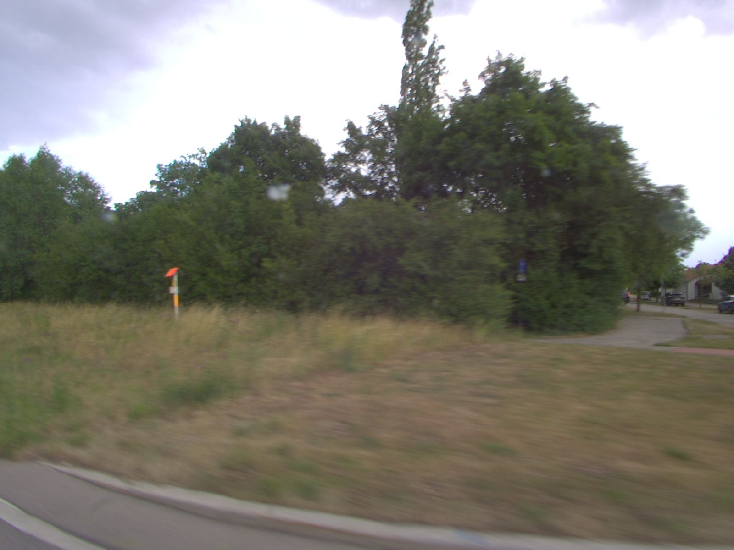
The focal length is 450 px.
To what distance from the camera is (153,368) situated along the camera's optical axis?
8.40m

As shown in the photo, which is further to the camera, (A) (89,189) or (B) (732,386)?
(A) (89,189)

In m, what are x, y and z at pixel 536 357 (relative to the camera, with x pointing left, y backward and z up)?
(-3.45, -8.94, -1.61)

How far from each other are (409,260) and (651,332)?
1227 cm

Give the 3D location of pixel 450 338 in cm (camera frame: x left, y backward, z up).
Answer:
(-204, -1088, -149)

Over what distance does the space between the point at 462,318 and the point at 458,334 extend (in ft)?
7.75

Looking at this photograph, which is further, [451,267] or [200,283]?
[200,283]

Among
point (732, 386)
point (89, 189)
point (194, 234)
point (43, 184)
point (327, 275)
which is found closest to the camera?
point (732, 386)

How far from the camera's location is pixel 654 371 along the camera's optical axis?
737cm

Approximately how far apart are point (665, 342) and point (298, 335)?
43.4 feet

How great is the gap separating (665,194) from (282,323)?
1514 centimetres

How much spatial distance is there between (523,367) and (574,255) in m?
13.2

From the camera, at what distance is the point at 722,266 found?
45094mm

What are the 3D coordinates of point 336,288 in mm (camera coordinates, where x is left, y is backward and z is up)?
(1053, -15601, -472)

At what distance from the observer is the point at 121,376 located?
7.92 m

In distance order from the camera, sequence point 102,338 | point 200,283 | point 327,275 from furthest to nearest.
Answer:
point 200,283 > point 327,275 > point 102,338

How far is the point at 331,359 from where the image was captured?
768cm

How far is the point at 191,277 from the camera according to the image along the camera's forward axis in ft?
69.7

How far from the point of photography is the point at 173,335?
1059 centimetres

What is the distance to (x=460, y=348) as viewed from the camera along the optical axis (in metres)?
10.3

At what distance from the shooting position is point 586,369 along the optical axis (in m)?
7.75

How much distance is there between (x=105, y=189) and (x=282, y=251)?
24.4m

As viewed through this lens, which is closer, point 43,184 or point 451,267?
point 451,267
